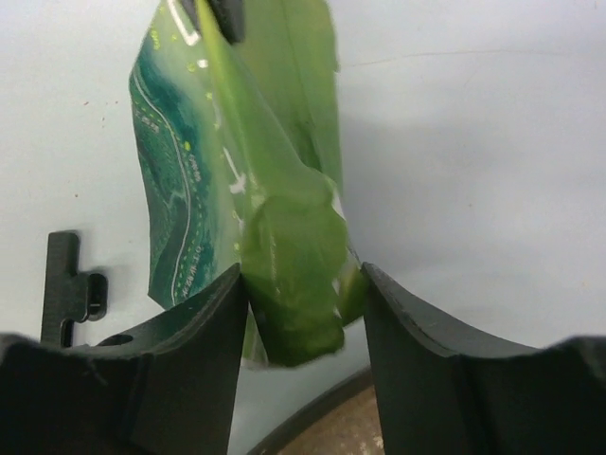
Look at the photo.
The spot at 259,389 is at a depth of 30 cm.
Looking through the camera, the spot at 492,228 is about 35 cm away.
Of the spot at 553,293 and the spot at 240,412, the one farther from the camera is the spot at 553,293.
